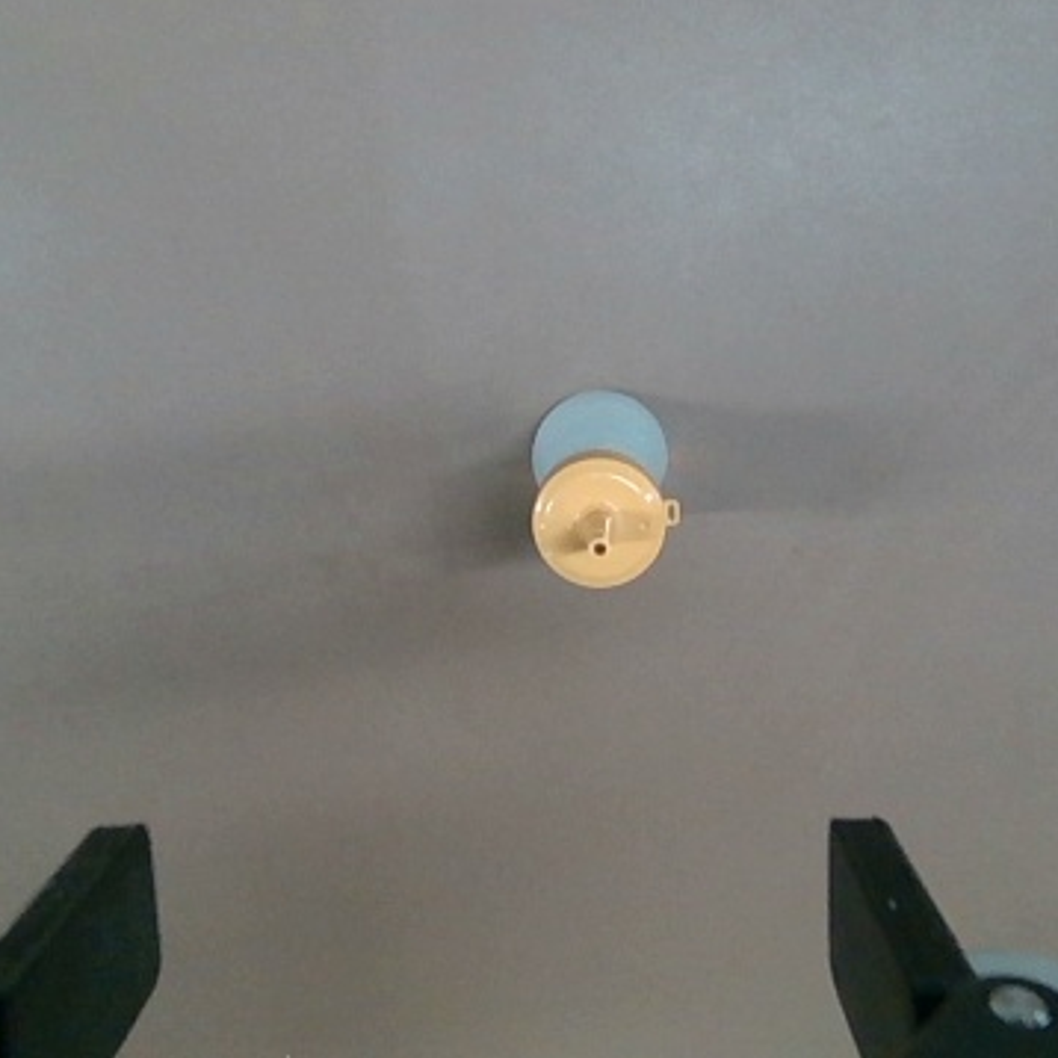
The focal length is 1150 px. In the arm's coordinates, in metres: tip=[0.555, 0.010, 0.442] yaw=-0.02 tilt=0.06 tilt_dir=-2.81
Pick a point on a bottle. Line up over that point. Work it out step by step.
Bottle: pixel (607, 509)
Going straight down, the gripper lands at: (578, 470)
Error right in the image ~ 0.011 m
Error up in the image ~ -0.014 m
Image right, in the arm's axes = (cos(yaw), sin(yaw)) = (cos(-0.02), sin(-0.02)) = (1.000, -0.020)
Image up, in the arm's axes = (-sin(yaw), cos(yaw)) = (0.020, 1.000)
Move = error right * image right + error up * image up = 0.011 * (1.000, -0.020) + (-0.014) * (0.020, 1.000) = (0.011, -0.014) m
New position = tip + move = (0.555, 0.010) + (0.011, -0.014) = (0.566, -0.004) m
Length of the move = sqrt(0.011**2 + (-0.014)**2) = 0.018 m
Lined up before moving (within 0.02 m)? 0.018 < 0.02, so yes
